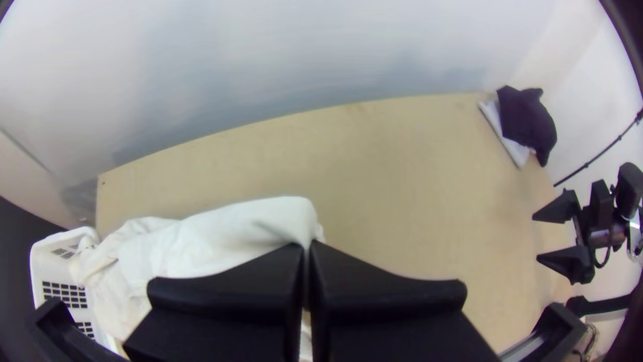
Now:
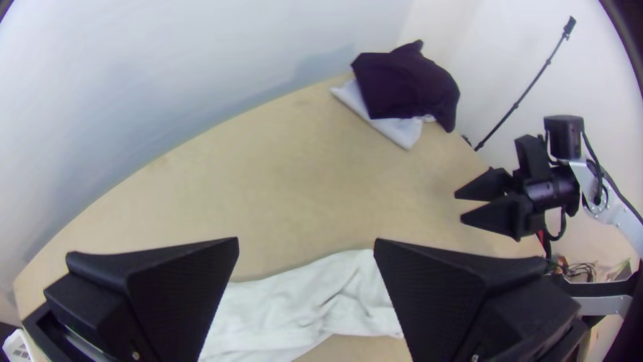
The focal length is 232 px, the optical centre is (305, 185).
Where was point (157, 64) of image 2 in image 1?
[366, 28]
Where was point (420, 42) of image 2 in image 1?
[540, 90]
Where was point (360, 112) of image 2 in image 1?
[496, 128]
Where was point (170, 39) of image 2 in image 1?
[384, 14]
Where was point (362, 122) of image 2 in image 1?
[495, 136]
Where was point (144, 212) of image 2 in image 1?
[341, 144]
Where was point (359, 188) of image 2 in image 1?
[491, 182]
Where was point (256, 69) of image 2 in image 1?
[424, 63]
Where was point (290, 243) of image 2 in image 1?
[453, 203]
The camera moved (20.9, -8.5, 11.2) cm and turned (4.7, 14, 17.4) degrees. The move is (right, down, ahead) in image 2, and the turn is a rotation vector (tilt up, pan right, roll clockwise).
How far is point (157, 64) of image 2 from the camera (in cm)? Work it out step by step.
In image 1: (366, 28)
Lens distortion: too large to triangulate
Estimated depth ≈ 33.1 cm
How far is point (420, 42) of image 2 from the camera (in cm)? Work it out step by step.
In image 1: (540, 90)
Lens distortion: too large to triangulate
Estimated depth ≈ 42.2 cm
